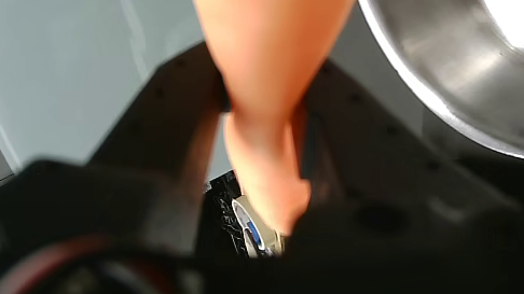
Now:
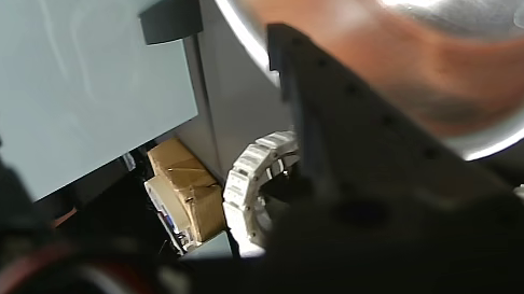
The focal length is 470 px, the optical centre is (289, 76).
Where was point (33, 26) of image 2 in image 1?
[153, 48]
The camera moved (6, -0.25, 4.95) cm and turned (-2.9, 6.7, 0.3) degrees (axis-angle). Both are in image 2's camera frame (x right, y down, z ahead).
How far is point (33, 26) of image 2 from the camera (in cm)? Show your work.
Same point in image 1: (153, 48)
Lens distortion: too large to triangulate
Depth ≈ 42.3 cm
